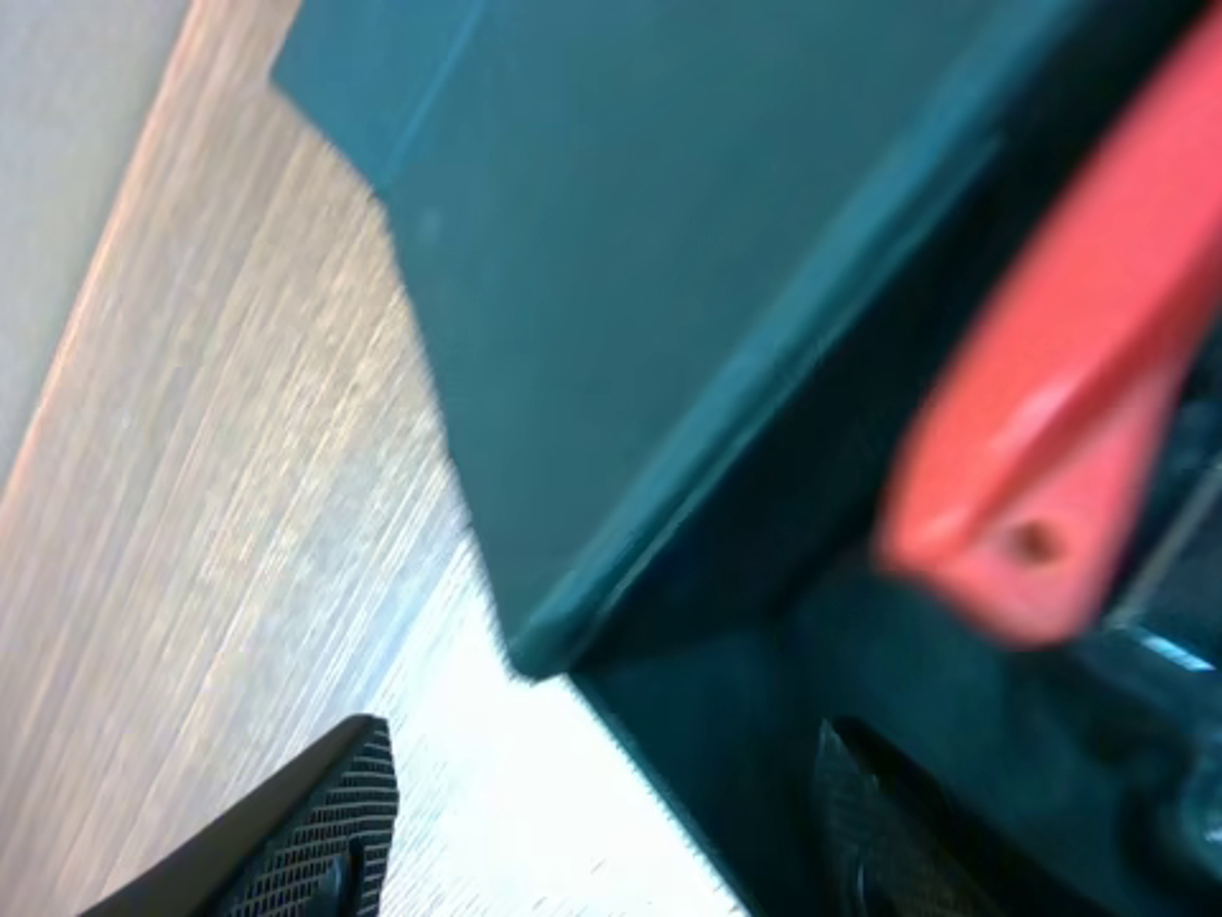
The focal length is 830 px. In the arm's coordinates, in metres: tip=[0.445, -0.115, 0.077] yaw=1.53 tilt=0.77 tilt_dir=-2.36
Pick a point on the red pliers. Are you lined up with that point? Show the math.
Red pliers: pixel (1032, 444)
Spot straight below the gripper: (656, 732)
Gap right in the picture ≈ 0.045 m
Gap up in the picture ≈ 0.034 m
Picture right, in the arm's axes = (cos(yaw), sin(yaw)) = (cos(1.53), sin(1.53)) = (0.041, 0.999)
Picture up, in the arm's axes = (-sin(yaw), cos(yaw)) = (-0.999, 0.041)
Move = gap right × picture right + gap up × picture up = 0.045 × (0.041, 0.999) + 0.034 × (-0.999, 0.041) = (-0.032, 0.046) m
Goal = tip + move = (0.445, -0.115) + (-0.032, 0.046) = (0.413, -0.069) m
Distance to move = √((-0.032)² + 0.046²) = 0.056 m
Lined up (within 0.02 m)? 0.056 ≥ 0.02, so no
